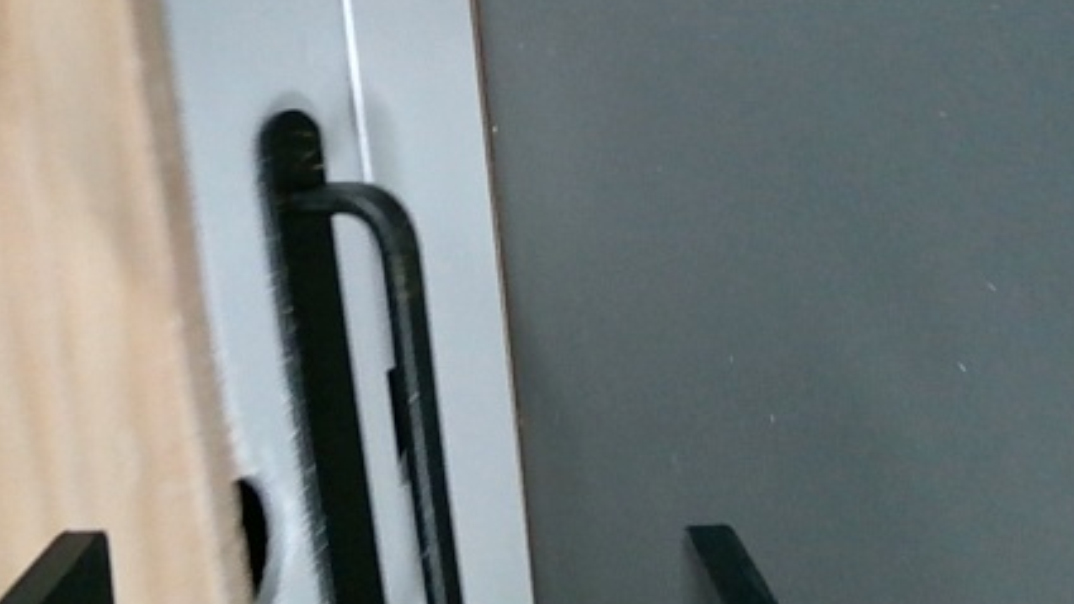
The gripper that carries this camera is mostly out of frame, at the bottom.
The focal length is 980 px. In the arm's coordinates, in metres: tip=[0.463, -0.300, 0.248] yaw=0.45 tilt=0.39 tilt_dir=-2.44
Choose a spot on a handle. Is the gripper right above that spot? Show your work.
Handle: pixel (307, 200)
Going straight down, the gripper lands at: (666, 267)
Gap right in the picture ≈ -0.066 m
Gap up in the picture ≈ 0.051 m
Picture right, in the arm's axes = (cos(yaw), sin(yaw)) = (cos(0.45), sin(0.45)) = (0.900, 0.435)
Picture up, in the arm's axes = (-sin(yaw), cos(yaw)) = (-0.435, 0.900)
Move = gap right × picture right + gap up × picture up = -0.066 × (0.900, 0.435) + 0.051 × (-0.435, 0.900) = (-0.082, 0.017) m
Goal = tip + move = (0.463, -0.300) + (-0.082, 0.017) = (0.381, -0.283) m
Distance to move = √((-0.082)² + 0.017²) = 0.084 m
Lined up (within 0.02 m)? 0.084 ≥ 0.02, so no
